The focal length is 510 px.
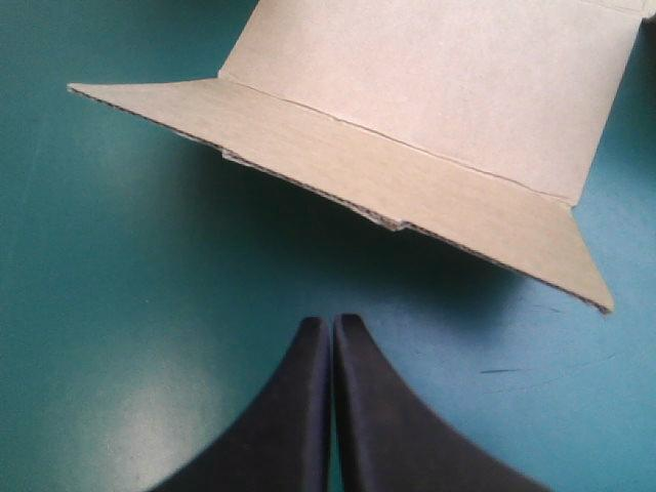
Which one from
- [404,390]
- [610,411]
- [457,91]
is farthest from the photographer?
[457,91]

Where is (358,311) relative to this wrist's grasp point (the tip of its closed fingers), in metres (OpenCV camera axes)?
(0.013, 0.007, 0.095)

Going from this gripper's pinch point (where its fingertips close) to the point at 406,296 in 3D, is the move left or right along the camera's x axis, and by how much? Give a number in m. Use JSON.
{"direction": "right", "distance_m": 0.033}

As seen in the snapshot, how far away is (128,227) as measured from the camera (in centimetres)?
23.5

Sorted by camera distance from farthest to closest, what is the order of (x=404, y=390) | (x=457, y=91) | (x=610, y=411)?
(x=457, y=91) → (x=610, y=411) → (x=404, y=390)

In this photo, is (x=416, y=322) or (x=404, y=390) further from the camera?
(x=416, y=322)

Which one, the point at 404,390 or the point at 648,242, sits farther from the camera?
the point at 648,242

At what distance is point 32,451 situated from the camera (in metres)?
0.209

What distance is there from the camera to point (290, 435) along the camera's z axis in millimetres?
71

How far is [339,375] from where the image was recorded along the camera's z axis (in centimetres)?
9.5

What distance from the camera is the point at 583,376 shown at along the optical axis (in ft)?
0.657

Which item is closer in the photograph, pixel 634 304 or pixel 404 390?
pixel 404 390

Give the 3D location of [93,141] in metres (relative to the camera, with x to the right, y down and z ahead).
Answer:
(-0.113, -0.039, 0.250)

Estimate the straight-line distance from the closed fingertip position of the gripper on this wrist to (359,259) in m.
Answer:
0.103

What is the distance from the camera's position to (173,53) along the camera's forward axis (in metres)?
0.261

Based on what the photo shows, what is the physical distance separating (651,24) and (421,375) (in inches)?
7.75

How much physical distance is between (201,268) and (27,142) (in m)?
0.113

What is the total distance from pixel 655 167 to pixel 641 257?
42 millimetres

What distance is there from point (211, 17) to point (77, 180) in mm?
107

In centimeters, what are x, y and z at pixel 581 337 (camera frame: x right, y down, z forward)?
(10.3, 4.7, 20.5)

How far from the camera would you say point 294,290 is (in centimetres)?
22.0

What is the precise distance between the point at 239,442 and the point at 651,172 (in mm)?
221

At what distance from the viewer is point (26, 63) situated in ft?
0.877

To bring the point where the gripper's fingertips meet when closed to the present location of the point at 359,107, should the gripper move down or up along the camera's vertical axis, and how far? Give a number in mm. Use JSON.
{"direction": "up", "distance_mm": 86}

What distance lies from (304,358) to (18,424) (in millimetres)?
181

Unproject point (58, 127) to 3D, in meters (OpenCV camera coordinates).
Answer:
(-0.132, -0.047, 0.254)

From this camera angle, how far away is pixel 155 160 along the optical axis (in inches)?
9.61
